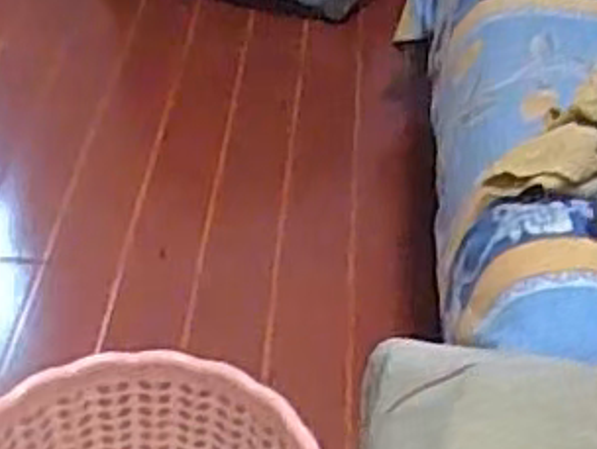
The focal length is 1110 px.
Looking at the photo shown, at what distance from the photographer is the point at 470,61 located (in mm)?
1155

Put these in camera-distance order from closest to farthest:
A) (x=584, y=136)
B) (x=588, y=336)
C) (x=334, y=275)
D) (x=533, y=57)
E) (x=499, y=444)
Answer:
(x=499, y=444) → (x=588, y=336) → (x=584, y=136) → (x=533, y=57) → (x=334, y=275)

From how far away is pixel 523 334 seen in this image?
0.831 meters

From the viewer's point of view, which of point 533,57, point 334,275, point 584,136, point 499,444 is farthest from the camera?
point 334,275

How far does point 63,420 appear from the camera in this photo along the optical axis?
2.995 ft

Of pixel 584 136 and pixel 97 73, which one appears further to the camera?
pixel 97 73

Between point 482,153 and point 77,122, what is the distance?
1095 mm

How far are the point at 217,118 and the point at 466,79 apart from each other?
67.4cm

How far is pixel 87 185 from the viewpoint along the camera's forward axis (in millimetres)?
2076

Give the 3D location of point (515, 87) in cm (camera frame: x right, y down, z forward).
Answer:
(21.1, -13.4, 107.0)

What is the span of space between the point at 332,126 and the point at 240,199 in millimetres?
186

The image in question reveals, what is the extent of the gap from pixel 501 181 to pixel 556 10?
30.7 cm

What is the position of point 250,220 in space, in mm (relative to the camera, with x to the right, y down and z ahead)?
(-74, -6, 1741)

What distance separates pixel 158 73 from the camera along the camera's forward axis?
1.882m

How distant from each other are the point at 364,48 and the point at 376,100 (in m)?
0.081

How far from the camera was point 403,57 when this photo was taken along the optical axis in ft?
5.306

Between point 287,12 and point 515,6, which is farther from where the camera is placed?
point 287,12

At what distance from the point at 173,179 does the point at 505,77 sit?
2.664 ft

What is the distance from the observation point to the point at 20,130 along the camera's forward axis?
204.4cm

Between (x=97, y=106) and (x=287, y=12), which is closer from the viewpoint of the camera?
(x=287, y=12)

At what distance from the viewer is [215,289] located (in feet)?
5.588

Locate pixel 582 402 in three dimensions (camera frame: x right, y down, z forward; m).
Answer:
(0.174, 0.109, 0.672)

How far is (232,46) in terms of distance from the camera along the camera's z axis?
176.5cm
